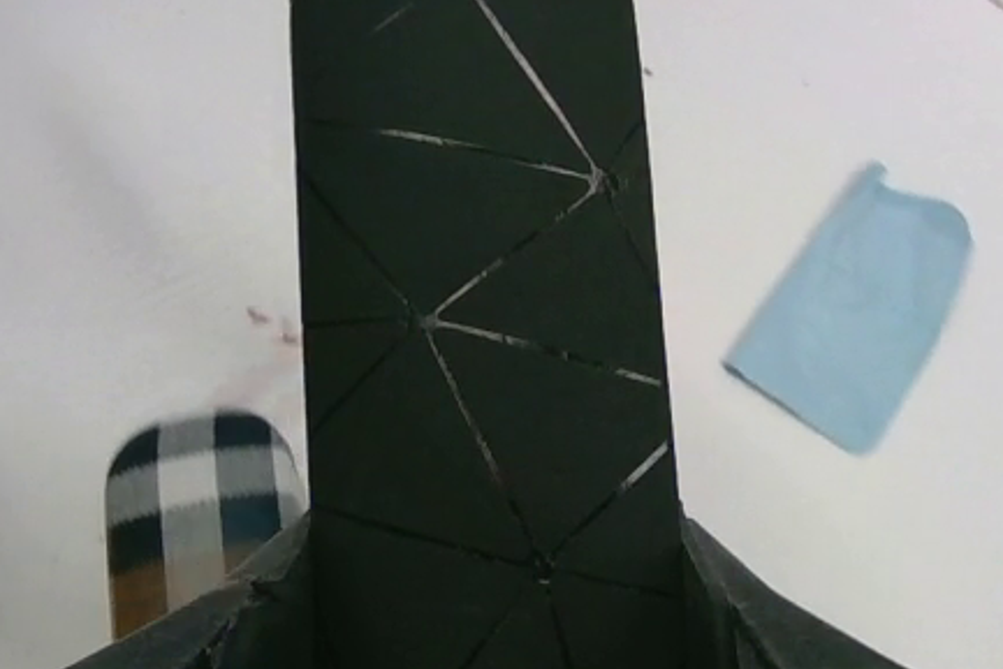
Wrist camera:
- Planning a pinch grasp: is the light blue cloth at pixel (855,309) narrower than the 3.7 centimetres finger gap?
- nope
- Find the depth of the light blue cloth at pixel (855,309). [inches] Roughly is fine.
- 15 inches
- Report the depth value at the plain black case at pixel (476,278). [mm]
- 125 millimetres
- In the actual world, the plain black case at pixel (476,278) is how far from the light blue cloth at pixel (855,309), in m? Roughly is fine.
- 0.30 metres
